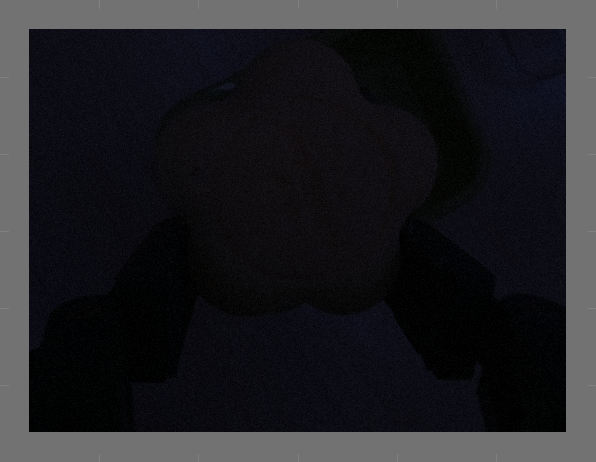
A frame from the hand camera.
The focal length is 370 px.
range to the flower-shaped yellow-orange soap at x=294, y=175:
6.3 centimeters
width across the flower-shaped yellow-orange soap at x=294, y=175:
5.2 centimeters
